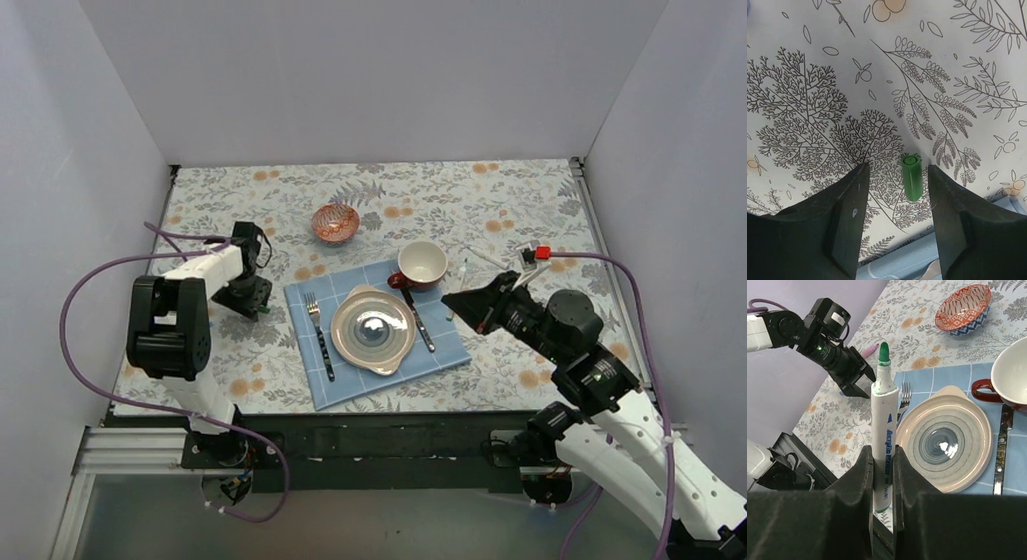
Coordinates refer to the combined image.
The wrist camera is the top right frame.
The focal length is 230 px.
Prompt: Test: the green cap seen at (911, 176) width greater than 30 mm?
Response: No.

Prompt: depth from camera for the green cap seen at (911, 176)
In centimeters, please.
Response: 14.6 cm or so.

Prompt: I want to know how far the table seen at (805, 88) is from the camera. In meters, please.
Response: It's about 0.119 m away.

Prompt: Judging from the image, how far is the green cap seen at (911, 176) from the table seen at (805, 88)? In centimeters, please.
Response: 8.0 cm

